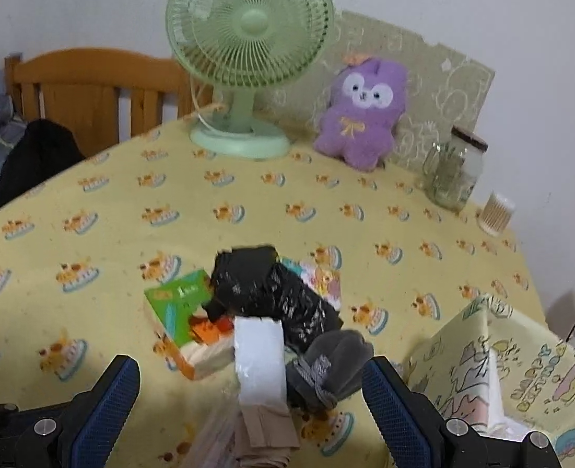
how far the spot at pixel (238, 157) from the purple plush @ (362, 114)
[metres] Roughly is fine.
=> ~0.22 m
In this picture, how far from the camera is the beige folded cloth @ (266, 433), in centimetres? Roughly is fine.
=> ~14 cm
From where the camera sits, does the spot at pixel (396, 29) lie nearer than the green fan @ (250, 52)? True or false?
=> false
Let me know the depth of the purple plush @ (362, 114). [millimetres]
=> ~518 mm
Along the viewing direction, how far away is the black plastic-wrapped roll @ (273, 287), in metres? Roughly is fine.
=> ~0.21 m
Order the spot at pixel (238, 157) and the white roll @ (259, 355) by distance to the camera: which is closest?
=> the white roll @ (259, 355)
